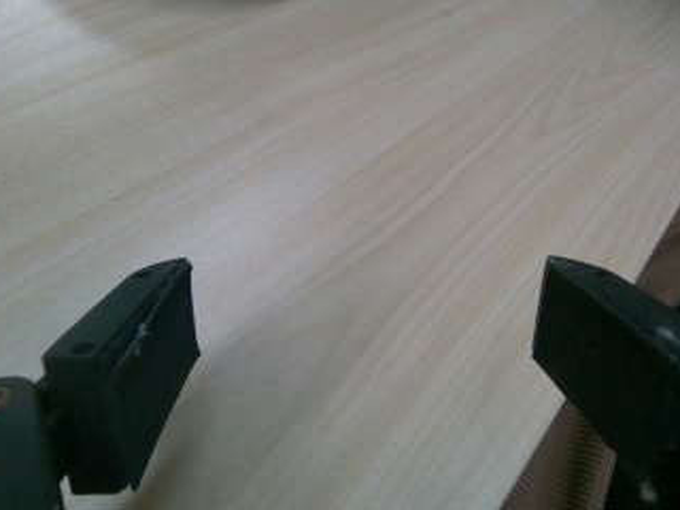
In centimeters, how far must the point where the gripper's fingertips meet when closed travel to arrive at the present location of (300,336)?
3.7

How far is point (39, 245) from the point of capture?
5.06 inches

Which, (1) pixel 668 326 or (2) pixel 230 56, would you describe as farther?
(2) pixel 230 56

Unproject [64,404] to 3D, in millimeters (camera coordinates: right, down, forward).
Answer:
(-39, 21, 64)

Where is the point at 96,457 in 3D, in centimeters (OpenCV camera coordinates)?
(-3.6, 3.0, 6.6)

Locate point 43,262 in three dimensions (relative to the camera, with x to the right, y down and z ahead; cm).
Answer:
(-8.4, 0.2, 12.7)

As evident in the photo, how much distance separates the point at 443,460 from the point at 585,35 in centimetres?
26.4

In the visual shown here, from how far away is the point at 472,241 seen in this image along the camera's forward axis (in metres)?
0.179

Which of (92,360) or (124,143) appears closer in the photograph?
(92,360)

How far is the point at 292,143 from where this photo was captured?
0.569ft

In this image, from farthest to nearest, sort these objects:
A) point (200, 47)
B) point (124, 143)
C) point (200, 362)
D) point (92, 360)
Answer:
1. point (200, 47)
2. point (124, 143)
3. point (200, 362)
4. point (92, 360)

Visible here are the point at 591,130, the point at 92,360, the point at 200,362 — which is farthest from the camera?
the point at 591,130

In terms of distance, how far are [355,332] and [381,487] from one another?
0.045 m

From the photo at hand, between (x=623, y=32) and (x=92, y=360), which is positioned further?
(x=623, y=32)

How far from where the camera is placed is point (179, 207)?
147mm

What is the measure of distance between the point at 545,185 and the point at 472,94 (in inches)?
2.15

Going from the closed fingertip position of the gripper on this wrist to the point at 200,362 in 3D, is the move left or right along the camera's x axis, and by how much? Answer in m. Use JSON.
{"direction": "left", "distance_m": 0.044}

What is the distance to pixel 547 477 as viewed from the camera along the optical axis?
20.3 cm

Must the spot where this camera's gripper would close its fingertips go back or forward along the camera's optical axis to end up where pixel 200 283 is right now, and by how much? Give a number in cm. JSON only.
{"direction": "forward", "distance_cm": 2.5}

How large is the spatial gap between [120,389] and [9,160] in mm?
110

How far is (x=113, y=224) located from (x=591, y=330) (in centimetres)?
12.8

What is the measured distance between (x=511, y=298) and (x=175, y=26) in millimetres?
168

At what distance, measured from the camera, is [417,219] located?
17.5cm

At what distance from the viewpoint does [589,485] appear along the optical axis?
0.204 metres

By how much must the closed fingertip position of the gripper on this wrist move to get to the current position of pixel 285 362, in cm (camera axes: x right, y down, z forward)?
(-2.1, 2.4, 2.2)

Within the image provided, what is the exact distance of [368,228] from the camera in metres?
0.167

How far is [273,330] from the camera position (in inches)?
5.49
